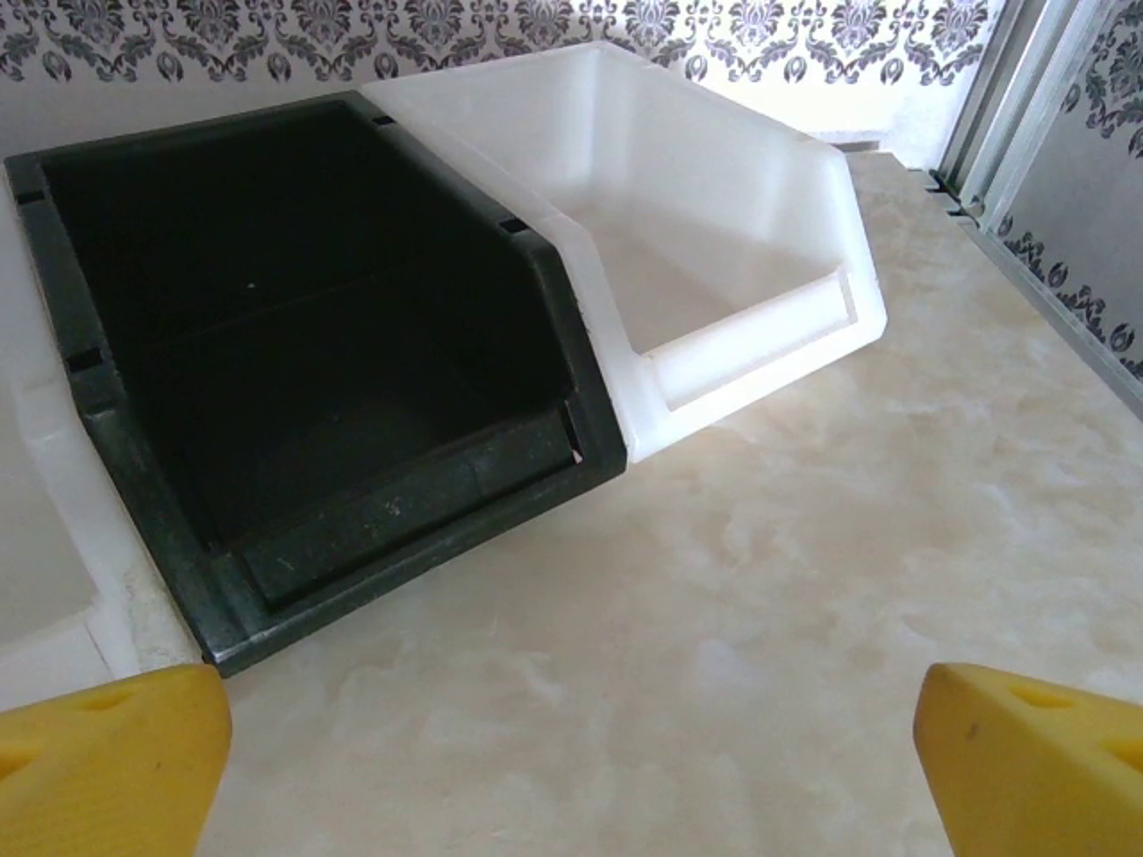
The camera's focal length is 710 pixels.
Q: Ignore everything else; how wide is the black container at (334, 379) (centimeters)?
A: Best guess: 12.1 centimeters.
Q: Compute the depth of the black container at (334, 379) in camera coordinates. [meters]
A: I'd say 0.269 meters.
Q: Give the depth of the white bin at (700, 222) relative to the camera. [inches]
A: The depth is 12.1 inches.
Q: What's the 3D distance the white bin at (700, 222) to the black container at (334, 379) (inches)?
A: Estimated: 6.6 inches.
